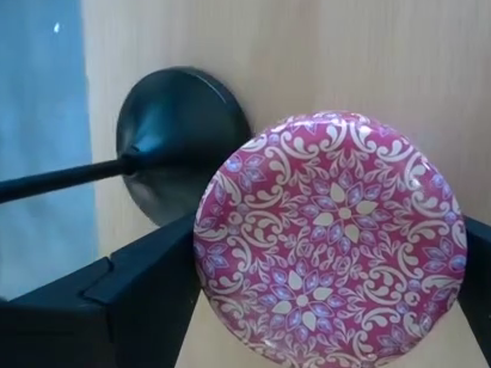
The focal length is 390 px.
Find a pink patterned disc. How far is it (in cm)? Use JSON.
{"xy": [330, 247], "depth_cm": 8.7}
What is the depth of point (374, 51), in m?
0.256
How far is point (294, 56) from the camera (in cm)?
28.4
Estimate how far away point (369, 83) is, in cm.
26.1
